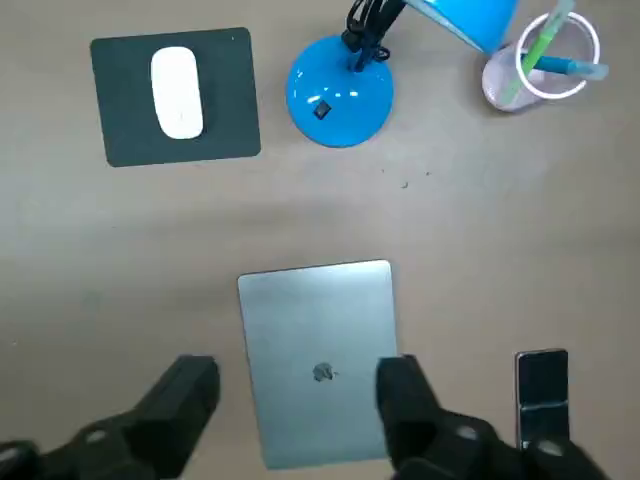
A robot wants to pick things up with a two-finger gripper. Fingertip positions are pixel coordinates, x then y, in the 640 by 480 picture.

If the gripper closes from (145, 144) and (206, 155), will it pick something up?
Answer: No

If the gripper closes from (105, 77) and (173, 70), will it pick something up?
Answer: No

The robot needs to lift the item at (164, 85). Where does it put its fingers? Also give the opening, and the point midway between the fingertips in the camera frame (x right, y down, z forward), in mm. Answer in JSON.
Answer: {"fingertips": [[152, 97], [210, 93]], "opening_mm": 77, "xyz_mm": [-184, -194, 500]}

